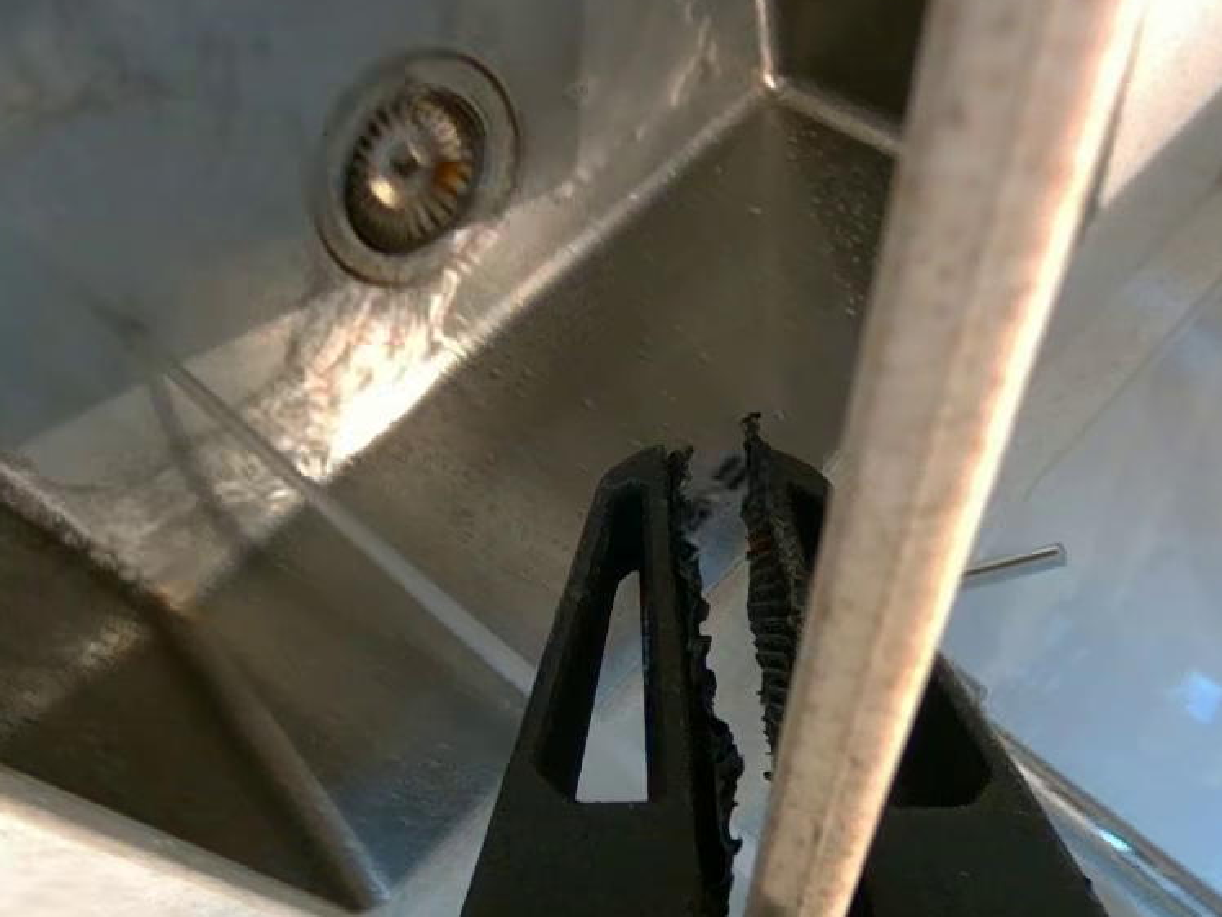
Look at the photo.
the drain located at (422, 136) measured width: 5 inches.
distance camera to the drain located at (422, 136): 20 inches.
